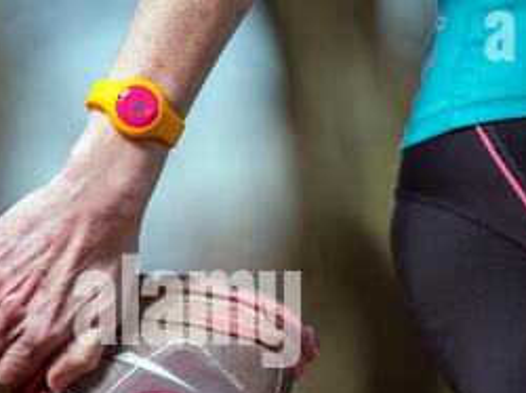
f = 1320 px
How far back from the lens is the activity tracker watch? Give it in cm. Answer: 80.4
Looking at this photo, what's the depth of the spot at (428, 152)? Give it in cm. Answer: 84.2
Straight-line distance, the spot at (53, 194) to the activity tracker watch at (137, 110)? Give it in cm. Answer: 7.4
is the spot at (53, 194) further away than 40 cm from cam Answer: yes
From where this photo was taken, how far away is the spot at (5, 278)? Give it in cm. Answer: 82.3
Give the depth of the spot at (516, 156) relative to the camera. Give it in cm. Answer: 78.9
